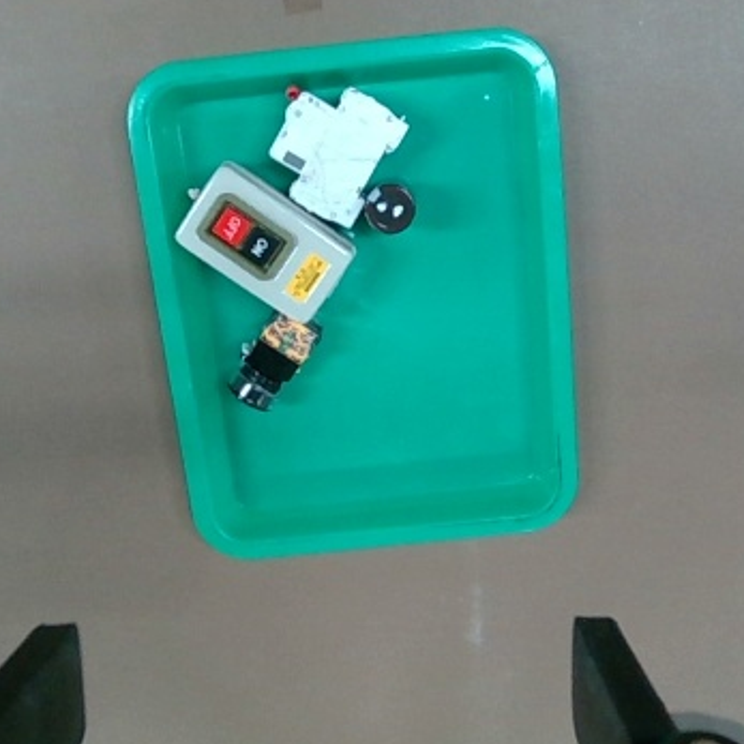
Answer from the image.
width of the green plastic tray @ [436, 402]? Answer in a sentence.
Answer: The estimated width of the green plastic tray @ [436, 402] is 0.262 m.
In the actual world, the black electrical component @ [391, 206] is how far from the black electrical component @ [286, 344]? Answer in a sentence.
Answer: A straight line from the black electrical component @ [391, 206] to the black electrical component @ [286, 344] would be 0.115 m long.
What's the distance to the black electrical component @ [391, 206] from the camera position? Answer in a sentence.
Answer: The range from the camera to the black electrical component @ [391, 206] is 0.498 m.
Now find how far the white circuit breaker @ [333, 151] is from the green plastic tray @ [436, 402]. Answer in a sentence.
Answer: Taking depth into account, the green plastic tray @ [436, 402] and the white circuit breaker @ [333, 151] are 0.188 m apart.
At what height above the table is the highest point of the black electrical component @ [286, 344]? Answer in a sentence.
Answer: The top of the black electrical component @ [286, 344] is 0.033 m above the table.
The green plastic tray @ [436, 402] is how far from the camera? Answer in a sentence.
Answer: The green plastic tray @ [436, 402] has a depth from the camera of 0.579 m.
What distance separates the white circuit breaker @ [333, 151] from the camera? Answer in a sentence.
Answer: Looking through the camera, the white circuit breaker @ [333, 151] is about 0.505 m away.
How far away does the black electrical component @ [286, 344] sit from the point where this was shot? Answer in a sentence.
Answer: Judging by eye, the black electrical component @ [286, 344] is 0.539 m from the camera.
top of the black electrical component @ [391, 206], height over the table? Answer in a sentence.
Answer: The top of the black electrical component @ [391, 206] is 0.051 m above the table.
